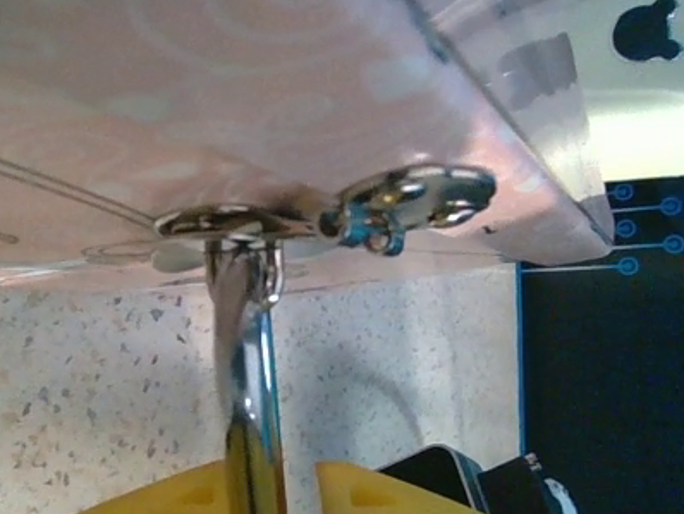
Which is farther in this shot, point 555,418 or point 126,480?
point 555,418

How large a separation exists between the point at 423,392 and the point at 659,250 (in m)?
0.384

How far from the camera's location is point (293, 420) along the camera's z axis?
23.3 centimetres

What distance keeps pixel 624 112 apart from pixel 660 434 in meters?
0.309

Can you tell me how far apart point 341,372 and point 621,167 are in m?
0.333

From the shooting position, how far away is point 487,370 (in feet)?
1.636

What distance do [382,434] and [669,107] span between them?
29.0cm

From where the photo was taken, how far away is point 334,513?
74 millimetres

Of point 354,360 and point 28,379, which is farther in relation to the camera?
point 354,360

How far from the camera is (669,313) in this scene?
0.631 meters

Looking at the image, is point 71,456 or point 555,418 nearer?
point 71,456

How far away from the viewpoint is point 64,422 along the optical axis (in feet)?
0.461

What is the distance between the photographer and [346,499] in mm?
77

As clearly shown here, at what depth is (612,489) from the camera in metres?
0.616

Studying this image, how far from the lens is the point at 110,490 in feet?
0.499

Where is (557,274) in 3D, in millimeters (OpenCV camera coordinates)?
(210, 17, 679)

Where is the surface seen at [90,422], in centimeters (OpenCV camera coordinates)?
(-5.7, 3.8, 14.7)
